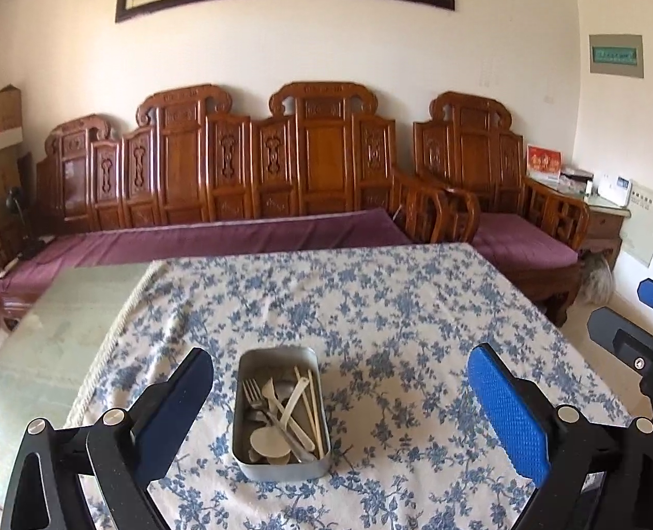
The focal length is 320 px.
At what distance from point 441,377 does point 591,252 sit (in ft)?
5.233

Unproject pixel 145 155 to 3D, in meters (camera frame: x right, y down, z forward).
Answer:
(-0.916, -0.544, 1.344)

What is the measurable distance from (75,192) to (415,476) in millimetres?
1951

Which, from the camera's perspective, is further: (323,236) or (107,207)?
(107,207)

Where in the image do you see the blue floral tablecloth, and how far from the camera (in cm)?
(393, 321), 63.2 cm

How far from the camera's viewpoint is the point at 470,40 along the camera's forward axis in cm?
126.5

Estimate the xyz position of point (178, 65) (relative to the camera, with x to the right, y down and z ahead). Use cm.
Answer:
(-74.6, -97.9, 122.2)

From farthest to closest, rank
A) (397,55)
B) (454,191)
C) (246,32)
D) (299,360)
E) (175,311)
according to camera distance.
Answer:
(397,55), (246,32), (454,191), (175,311), (299,360)

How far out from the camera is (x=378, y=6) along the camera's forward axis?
1.175m

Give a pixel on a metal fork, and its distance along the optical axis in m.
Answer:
[255,396], 0.454 m

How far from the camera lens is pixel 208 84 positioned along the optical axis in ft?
4.166

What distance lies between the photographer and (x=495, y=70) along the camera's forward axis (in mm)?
1345

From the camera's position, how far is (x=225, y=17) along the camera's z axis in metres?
1.138

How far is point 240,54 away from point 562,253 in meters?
1.741

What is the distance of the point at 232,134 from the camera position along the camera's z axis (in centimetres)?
137.0

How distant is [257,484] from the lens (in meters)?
0.331

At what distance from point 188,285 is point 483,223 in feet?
4.156

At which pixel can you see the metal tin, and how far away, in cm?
(281, 412), 42.3 cm

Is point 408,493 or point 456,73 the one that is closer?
point 408,493

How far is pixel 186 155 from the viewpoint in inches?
53.98

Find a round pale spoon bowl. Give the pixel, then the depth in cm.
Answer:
(269, 440), 36.6 cm
